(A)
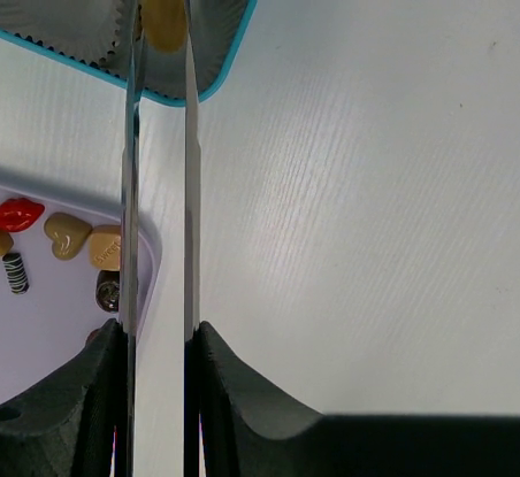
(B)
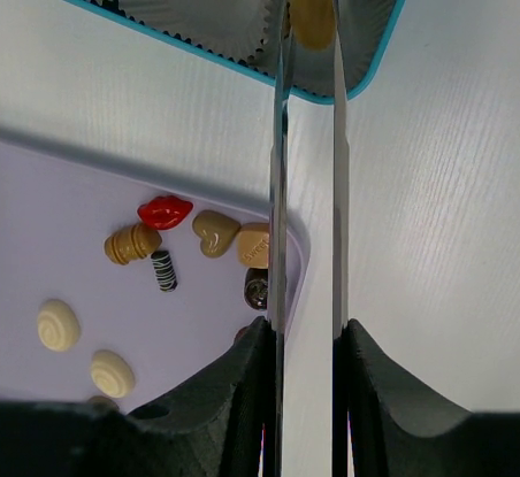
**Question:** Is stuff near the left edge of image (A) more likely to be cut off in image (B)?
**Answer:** no

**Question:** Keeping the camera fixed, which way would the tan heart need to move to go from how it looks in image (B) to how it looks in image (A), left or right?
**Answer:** left

